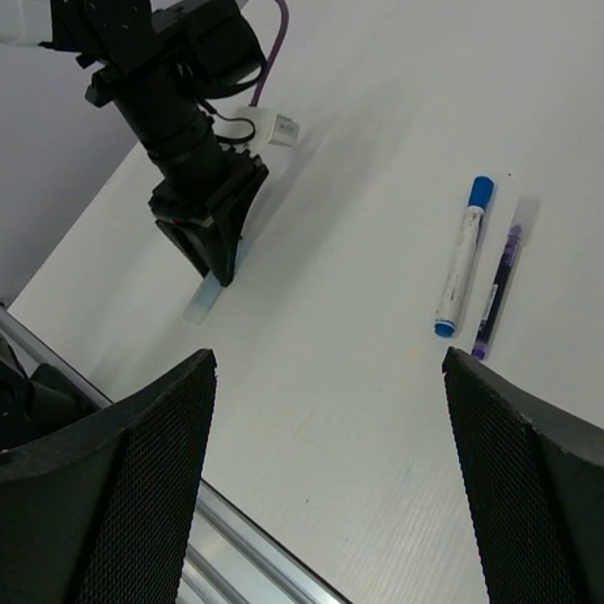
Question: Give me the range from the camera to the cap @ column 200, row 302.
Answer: 51.5 cm

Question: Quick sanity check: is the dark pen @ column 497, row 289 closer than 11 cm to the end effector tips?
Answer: Nope

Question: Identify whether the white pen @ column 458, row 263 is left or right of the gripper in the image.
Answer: Right

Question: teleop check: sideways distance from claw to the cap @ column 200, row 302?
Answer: Left: 13.1 cm

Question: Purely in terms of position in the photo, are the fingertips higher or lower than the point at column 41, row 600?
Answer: Higher

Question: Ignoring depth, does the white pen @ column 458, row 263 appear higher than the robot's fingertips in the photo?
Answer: Yep

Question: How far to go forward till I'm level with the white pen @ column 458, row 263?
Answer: 19.5 cm

